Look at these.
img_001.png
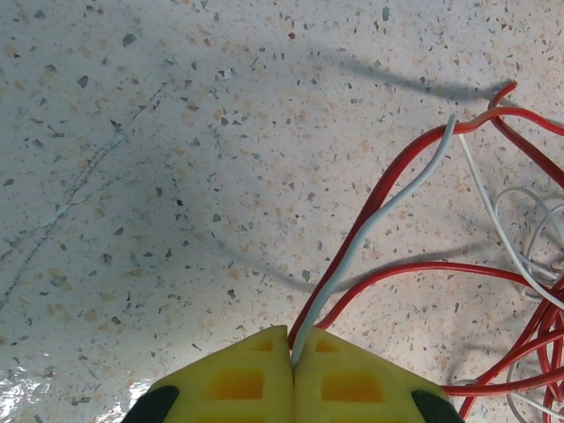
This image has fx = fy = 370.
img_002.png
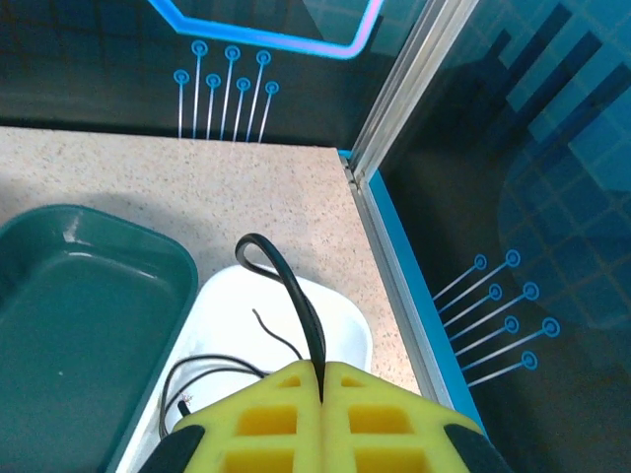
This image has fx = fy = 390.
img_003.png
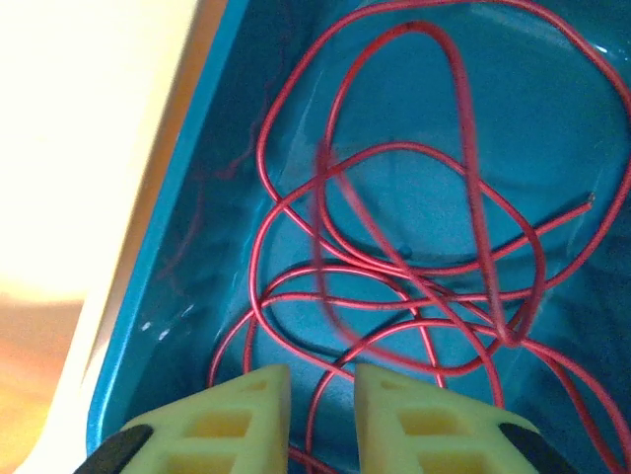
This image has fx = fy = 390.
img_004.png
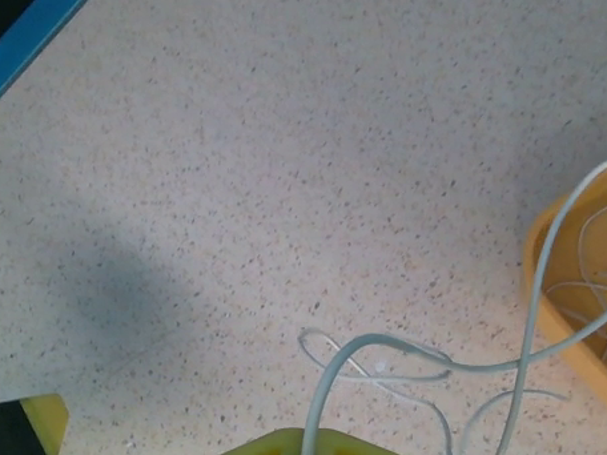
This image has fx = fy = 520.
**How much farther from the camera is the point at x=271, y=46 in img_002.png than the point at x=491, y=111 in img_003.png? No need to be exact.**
29 centimeters.

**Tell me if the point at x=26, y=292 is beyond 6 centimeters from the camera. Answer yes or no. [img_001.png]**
Yes.

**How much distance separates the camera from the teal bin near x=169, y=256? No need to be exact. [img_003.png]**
12 centimeters.

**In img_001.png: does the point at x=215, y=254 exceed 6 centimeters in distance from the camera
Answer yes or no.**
Yes.

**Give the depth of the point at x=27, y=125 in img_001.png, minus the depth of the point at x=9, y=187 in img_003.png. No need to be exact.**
-7 centimeters.

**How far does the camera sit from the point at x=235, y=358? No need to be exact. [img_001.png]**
7 centimeters.

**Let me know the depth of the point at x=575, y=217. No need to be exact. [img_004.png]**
36 centimeters.

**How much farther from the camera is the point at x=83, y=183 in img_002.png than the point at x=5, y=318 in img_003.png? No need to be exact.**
25 centimeters.

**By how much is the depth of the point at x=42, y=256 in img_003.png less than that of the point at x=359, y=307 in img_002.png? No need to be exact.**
27 centimeters.

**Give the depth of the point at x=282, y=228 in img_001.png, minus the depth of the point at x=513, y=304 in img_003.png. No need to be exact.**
-3 centimeters.

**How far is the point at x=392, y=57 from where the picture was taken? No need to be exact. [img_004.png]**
47 centimeters.

